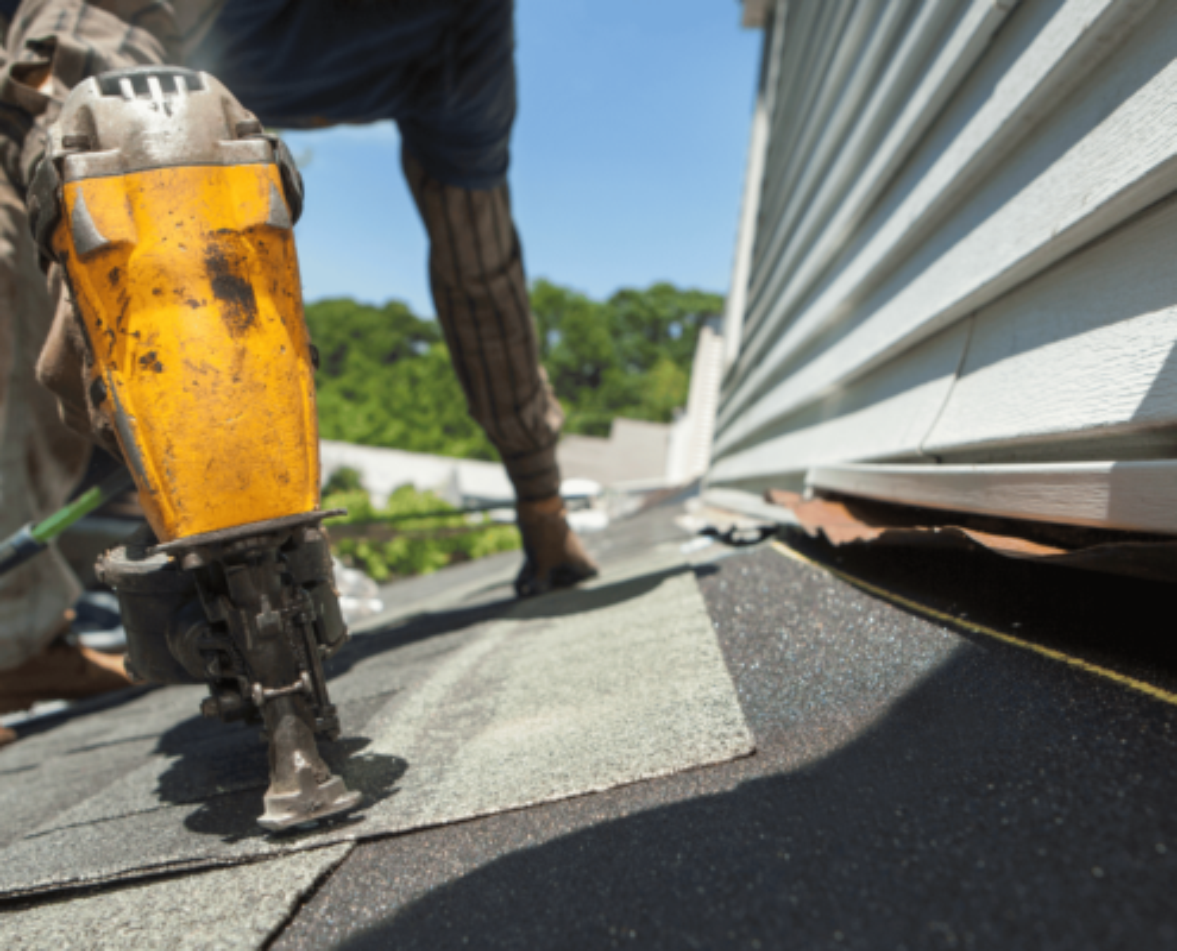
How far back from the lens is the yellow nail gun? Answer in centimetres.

39.0

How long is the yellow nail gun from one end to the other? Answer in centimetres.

32.0

